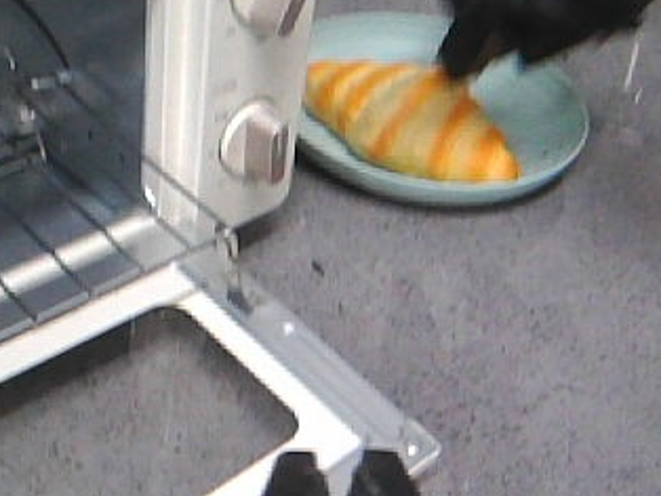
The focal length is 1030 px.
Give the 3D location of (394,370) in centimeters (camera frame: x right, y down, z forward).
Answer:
(2.9, 5.6, 47.4)

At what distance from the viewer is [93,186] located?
0.472 meters

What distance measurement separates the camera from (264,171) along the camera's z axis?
46.4cm

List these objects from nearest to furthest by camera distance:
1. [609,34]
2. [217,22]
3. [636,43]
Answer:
[217,22] → [609,34] → [636,43]

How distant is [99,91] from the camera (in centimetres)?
46.7

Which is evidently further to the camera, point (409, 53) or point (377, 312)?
point (409, 53)

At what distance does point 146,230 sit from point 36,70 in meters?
0.097

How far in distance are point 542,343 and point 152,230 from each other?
19.4 centimetres

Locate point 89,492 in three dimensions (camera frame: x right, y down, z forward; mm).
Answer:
(-92, 93, 399)

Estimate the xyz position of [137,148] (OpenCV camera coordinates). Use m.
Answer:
(-0.085, -0.044, 0.458)

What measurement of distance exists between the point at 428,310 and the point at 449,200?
0.076m

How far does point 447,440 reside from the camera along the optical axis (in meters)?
0.446

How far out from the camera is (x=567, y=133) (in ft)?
2.071

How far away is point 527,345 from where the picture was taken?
50.0 cm

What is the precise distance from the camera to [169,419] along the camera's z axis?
1.422 feet

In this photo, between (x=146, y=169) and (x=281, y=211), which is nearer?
(x=146, y=169)

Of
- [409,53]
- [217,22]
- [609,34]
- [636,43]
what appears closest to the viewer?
[217,22]

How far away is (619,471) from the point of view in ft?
1.458

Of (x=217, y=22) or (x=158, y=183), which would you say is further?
(x=158, y=183)

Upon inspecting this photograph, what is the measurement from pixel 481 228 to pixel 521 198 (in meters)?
0.042

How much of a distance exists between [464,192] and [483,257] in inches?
1.47

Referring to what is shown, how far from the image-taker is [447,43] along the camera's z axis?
20.17 inches
